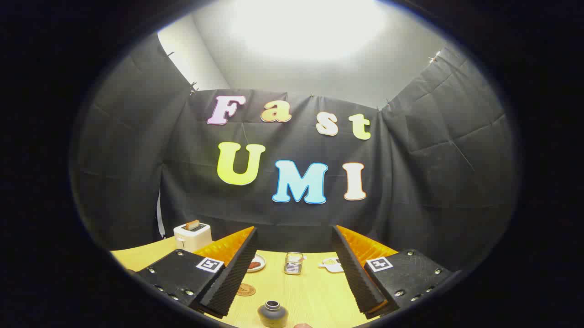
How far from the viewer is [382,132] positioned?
1.024 m

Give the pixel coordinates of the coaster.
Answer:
(246, 289)

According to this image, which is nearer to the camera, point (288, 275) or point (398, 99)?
point (288, 275)

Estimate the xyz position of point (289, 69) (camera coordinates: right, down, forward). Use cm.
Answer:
(-10.9, -180.3, 181.7)

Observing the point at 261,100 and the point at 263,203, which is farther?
the point at 261,100

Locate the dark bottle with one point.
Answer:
[273,314]

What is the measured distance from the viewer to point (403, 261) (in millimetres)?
57

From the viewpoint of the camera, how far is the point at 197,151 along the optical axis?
0.905 meters

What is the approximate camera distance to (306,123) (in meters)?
1.019

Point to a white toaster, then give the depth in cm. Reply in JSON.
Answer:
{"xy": [193, 235], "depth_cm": 46.5}

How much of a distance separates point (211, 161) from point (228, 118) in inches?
15.87

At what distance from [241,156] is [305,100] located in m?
0.708

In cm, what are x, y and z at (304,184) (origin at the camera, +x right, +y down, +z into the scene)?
(4.6, 10.1, 89.5)

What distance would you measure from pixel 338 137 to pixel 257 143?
563 mm

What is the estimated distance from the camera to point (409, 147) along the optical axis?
762mm

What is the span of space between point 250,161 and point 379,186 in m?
0.888

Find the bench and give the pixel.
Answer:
[315, 296]

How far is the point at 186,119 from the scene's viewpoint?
37.82 inches

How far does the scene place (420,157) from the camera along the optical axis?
2.134 feet

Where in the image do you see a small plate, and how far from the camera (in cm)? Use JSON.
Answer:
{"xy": [256, 263], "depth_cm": 53.0}

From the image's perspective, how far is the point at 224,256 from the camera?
0.084m

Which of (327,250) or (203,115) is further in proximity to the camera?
(203,115)
